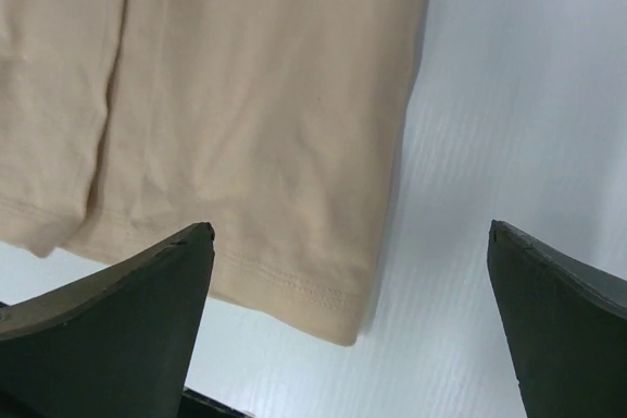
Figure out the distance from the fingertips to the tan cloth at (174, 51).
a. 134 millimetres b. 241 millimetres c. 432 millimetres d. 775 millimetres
a
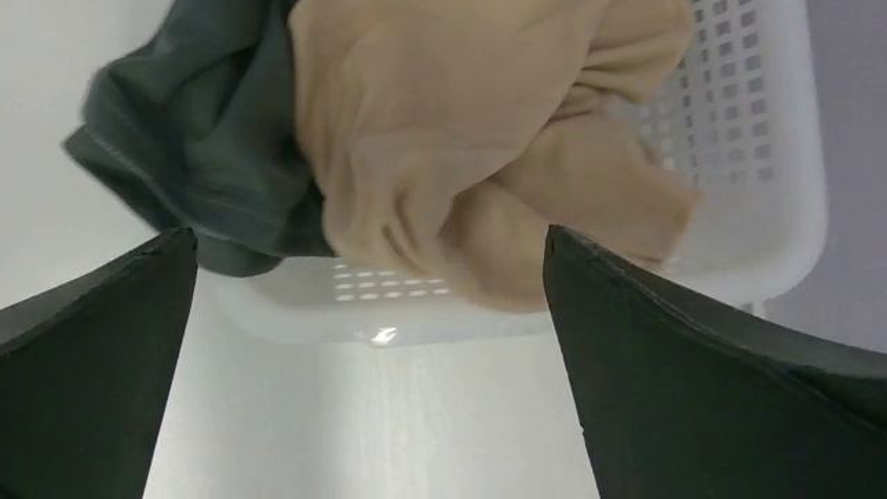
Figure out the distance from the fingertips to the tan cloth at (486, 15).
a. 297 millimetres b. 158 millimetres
b
